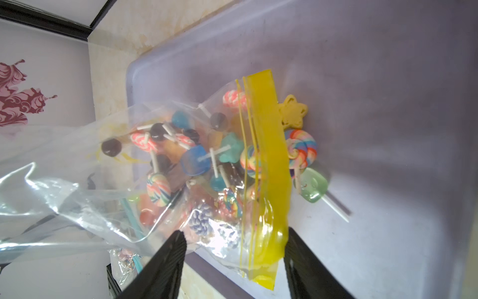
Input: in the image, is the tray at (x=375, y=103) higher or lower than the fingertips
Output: The tray at (x=375, y=103) is higher in the image.
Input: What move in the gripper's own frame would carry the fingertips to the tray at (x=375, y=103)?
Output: You'd move 8.3 centimetres to the right, 6.4 centimetres up and 3.7 centimetres forward.
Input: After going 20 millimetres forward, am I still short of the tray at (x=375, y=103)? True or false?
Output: True
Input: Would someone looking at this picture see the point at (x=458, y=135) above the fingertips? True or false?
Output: True.
